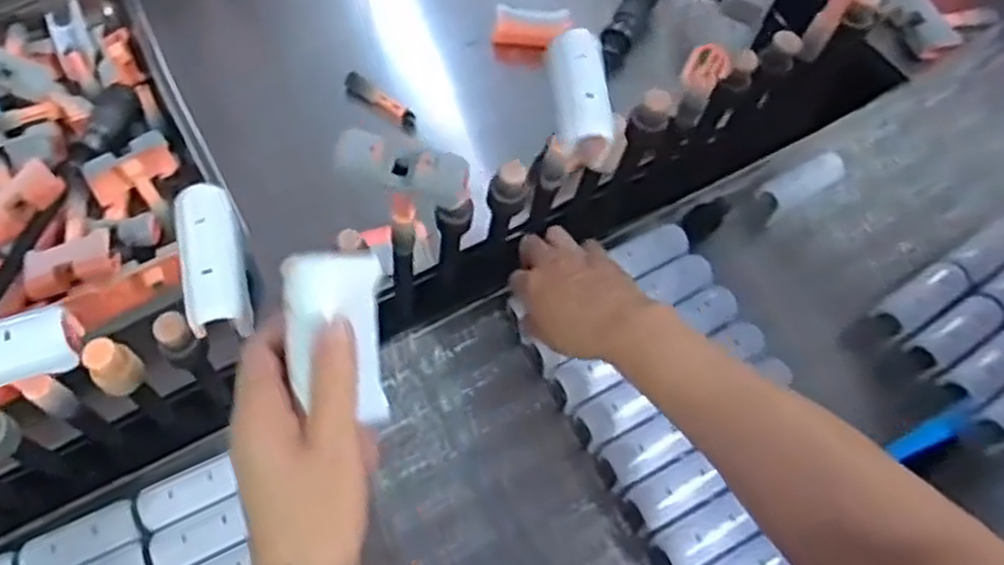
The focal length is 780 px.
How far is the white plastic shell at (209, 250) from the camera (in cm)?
39.9
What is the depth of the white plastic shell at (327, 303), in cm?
35.8
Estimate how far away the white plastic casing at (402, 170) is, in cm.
43.1
